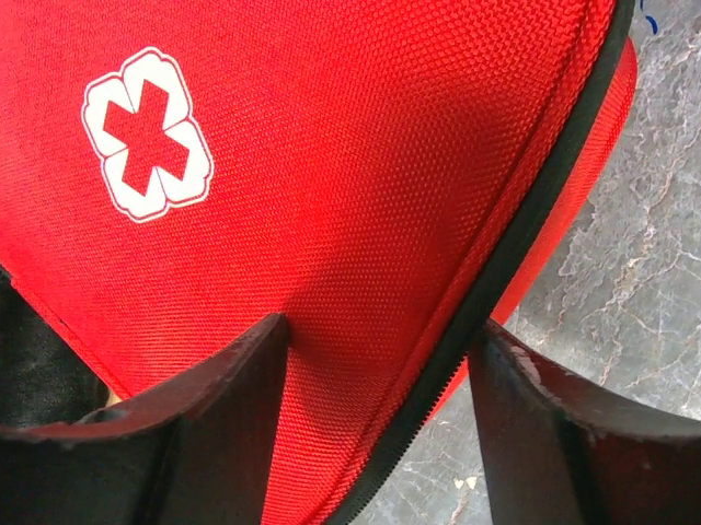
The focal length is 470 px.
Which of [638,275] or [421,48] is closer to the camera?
[421,48]

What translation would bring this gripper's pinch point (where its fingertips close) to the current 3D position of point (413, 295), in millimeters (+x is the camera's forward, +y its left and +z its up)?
(-33, -7, 11)

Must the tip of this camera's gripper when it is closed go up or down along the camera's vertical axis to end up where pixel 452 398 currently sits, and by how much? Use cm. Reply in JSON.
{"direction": "down", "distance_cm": 4.6}

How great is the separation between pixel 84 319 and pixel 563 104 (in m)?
0.193

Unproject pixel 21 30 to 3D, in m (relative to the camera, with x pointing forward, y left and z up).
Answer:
(0.187, 0.124, 0.088)

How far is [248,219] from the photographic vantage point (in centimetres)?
14.4

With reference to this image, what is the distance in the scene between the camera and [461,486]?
228 millimetres

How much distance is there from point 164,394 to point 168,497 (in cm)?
2.5

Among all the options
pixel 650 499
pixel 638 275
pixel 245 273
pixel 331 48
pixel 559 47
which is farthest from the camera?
pixel 638 275

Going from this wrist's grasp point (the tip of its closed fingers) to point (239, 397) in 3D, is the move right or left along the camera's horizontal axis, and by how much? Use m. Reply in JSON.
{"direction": "left", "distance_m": 0.030}

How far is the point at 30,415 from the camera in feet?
0.894

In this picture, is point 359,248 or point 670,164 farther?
point 670,164

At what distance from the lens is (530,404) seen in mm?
81

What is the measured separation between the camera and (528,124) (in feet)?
0.322

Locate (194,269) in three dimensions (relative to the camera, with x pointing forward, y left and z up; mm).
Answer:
(160, 51, -2)

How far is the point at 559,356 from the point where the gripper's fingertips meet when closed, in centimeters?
9.2

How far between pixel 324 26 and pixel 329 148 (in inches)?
1.18

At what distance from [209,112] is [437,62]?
7.4cm

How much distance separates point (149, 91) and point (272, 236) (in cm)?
6.7

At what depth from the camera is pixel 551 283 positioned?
189mm

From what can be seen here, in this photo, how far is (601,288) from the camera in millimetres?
178

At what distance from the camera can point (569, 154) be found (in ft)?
0.326

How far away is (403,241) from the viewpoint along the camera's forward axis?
11.6 cm

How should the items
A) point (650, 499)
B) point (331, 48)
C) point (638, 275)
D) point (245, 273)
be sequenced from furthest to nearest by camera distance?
1. point (638, 275)
2. point (245, 273)
3. point (331, 48)
4. point (650, 499)

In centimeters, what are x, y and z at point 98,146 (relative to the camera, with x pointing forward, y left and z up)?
(17.6, 9.1, 4.2)

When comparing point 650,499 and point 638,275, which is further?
point 638,275

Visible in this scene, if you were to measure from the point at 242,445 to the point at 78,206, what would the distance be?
0.135 m
